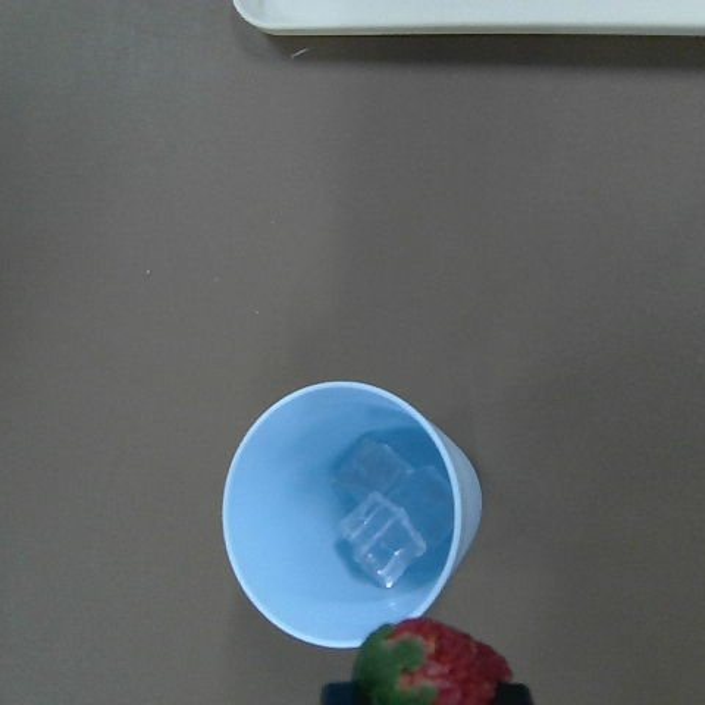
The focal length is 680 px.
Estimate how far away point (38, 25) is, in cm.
40.4
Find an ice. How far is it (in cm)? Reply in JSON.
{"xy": [379, 532], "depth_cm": 25.2}
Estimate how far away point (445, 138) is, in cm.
29.9
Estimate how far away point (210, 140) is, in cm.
34.4
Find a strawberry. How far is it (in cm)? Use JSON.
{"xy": [417, 661], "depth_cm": 13.4}
